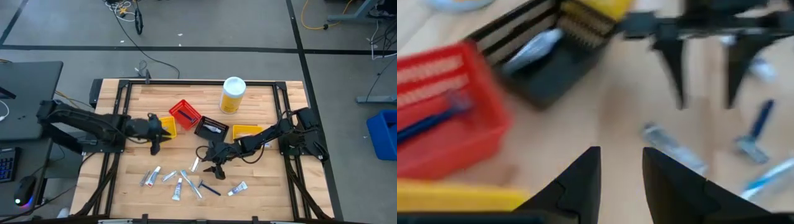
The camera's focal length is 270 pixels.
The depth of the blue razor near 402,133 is 9.9 inches.
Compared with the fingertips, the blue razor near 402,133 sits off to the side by 7.7 inches left.
